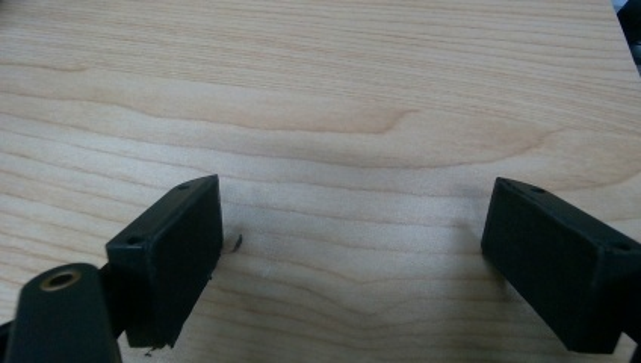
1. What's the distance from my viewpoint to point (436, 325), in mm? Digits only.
93
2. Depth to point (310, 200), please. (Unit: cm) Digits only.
11.0
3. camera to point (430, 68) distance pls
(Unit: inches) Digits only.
5.3
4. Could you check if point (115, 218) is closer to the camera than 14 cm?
Yes
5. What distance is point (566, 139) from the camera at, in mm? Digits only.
119
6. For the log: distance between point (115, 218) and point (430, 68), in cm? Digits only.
13.0
